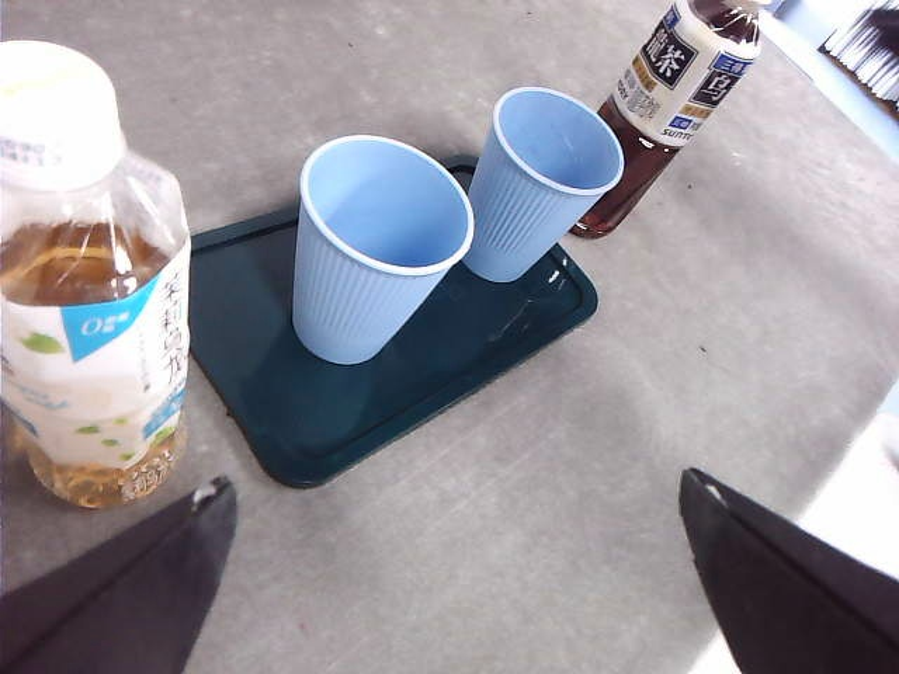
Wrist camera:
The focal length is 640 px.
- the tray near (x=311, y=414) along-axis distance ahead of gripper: 8.1in
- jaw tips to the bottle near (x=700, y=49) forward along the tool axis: 11.9in
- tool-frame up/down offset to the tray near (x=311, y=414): Down 3.5in
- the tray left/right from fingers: Left 3.2in
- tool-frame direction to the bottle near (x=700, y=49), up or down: Up
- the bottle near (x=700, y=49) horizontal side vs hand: Right
